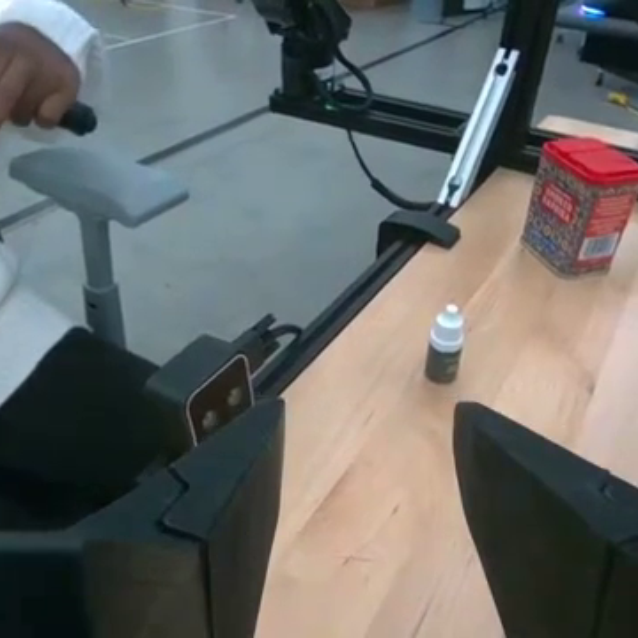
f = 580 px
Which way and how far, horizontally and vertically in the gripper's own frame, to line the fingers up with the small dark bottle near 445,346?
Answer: 55 mm to the right, 68 mm down
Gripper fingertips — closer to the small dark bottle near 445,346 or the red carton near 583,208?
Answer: small dark bottle
